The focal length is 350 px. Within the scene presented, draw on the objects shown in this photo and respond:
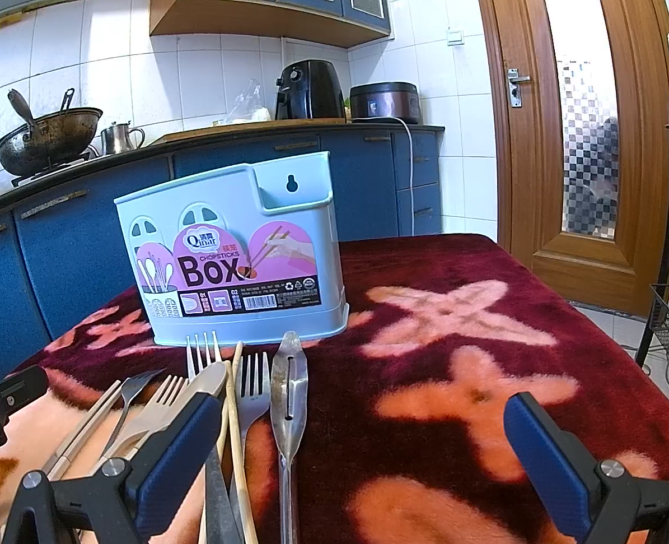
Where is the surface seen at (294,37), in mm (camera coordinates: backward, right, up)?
(-1379, -217, 1143)

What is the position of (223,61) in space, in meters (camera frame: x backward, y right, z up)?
(-1.196, -0.479, 0.889)

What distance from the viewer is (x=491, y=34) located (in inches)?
44.74

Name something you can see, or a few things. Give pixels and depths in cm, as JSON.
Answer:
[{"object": "air fryer", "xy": [308, 91], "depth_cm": 114.9}, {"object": "blanket", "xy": [472, 412], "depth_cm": 15.3}, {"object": "rice cooker", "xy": [386, 101], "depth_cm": 135.1}, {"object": "blue box", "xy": [243, 273], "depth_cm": 25.7}, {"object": "wooden door", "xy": [567, 93], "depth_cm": 103.3}]

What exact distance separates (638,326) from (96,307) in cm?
185.3

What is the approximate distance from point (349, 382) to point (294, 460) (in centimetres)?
6.6

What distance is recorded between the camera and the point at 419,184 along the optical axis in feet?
4.70

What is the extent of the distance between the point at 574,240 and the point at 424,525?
1.52m

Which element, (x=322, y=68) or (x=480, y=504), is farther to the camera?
(x=322, y=68)

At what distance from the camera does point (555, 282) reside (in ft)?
4.34

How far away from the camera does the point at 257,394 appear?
7.58 inches

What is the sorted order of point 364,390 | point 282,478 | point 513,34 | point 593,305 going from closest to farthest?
point 282,478 → point 364,390 → point 513,34 → point 593,305

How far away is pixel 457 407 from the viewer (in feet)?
0.52

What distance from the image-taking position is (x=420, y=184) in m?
1.44

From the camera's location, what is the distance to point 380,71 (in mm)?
1592

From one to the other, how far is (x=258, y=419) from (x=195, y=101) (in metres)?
1.34

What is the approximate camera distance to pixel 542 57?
1033mm

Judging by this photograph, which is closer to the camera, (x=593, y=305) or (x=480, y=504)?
(x=480, y=504)
